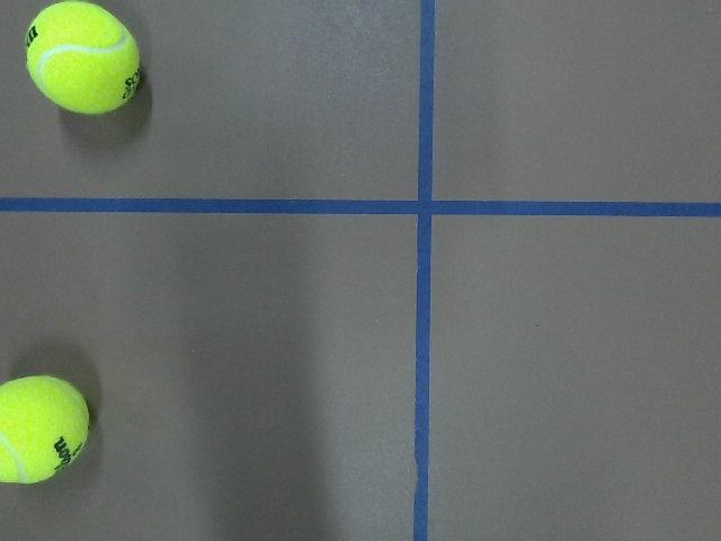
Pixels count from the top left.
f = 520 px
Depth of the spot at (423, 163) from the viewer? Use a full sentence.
The camera sees the spot at (423, 163) at a depth of 376 millimetres.
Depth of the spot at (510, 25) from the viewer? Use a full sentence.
The camera sees the spot at (510, 25) at a depth of 374 millimetres.
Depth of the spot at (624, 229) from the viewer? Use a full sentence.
The camera sees the spot at (624, 229) at a depth of 376 millimetres.
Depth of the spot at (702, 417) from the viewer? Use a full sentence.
The camera sees the spot at (702, 417) at a depth of 377 millimetres.
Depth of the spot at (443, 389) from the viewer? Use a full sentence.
The camera sees the spot at (443, 389) at a depth of 378 millimetres.
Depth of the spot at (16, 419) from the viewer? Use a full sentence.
The camera sees the spot at (16, 419) at a depth of 318 millimetres.
